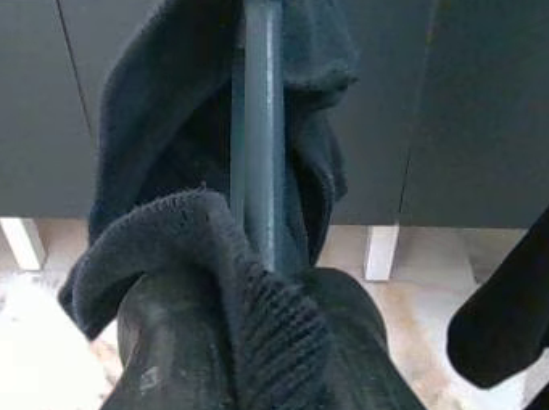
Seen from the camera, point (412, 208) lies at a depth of 31.6 in.
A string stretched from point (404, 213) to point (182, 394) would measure 30.1 in.
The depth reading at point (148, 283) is 3.2 in.
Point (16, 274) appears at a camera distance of 41.3 in.
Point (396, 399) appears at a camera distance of 2.5 in.
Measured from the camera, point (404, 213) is 31.7 in away.
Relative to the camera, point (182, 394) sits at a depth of 2.3 in.
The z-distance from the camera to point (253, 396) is 2.3 in.
